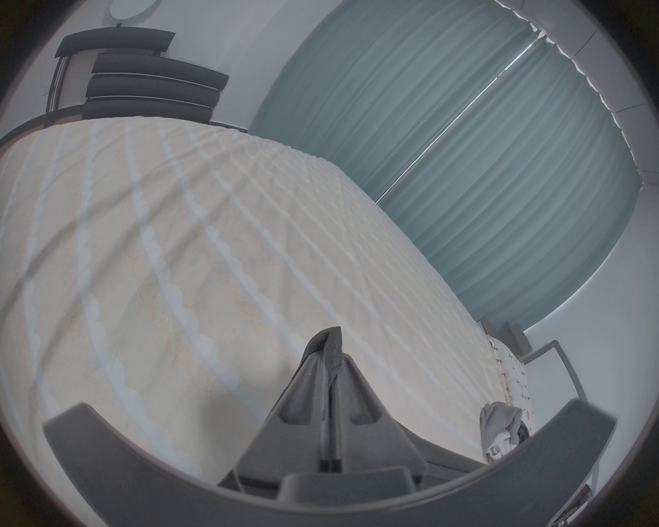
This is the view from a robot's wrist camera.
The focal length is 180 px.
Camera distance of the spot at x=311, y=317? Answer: approximately 214 millimetres
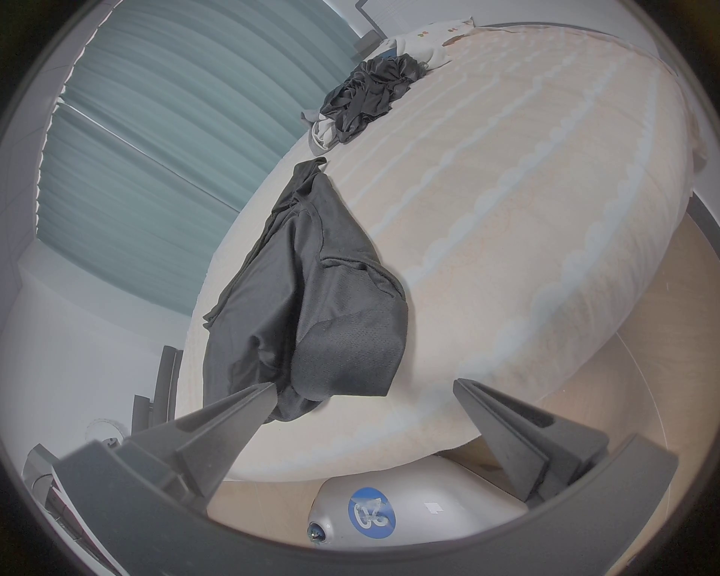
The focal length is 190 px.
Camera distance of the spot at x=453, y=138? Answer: approximately 172 millimetres
